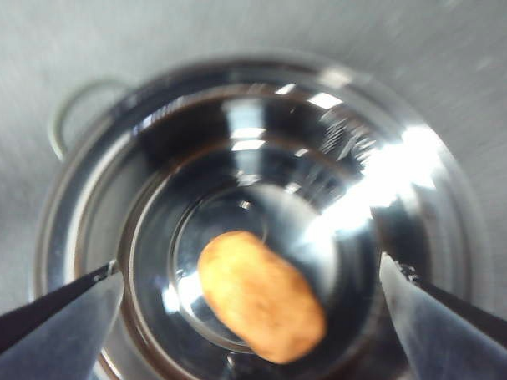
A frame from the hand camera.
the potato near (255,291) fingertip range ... 3.7 inches
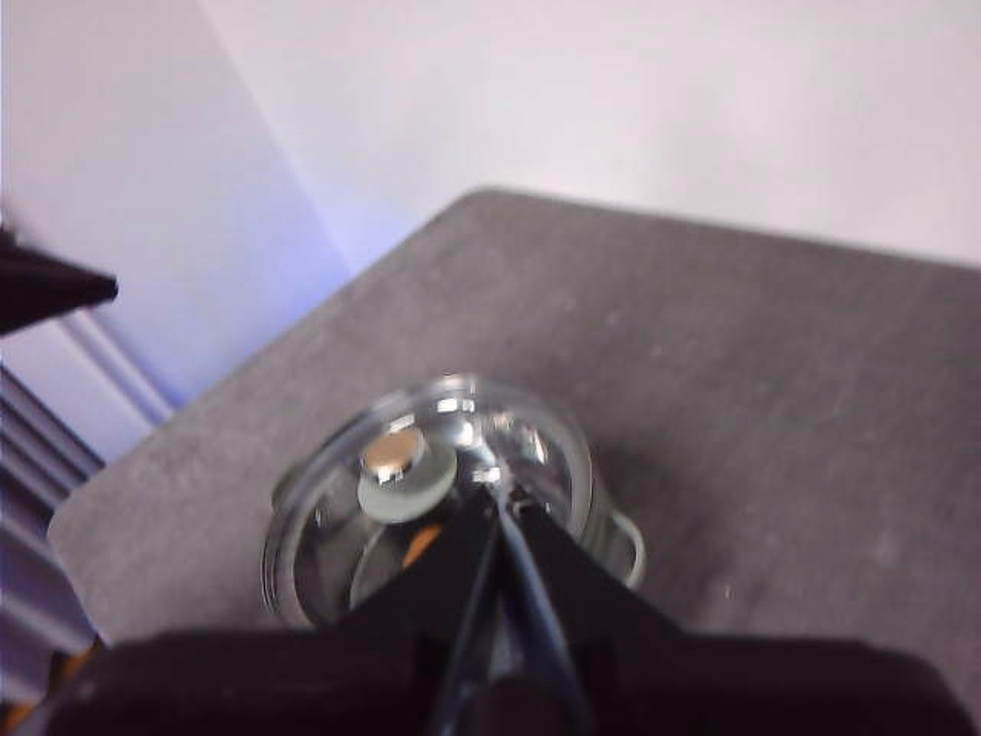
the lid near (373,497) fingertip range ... 12.9 inches
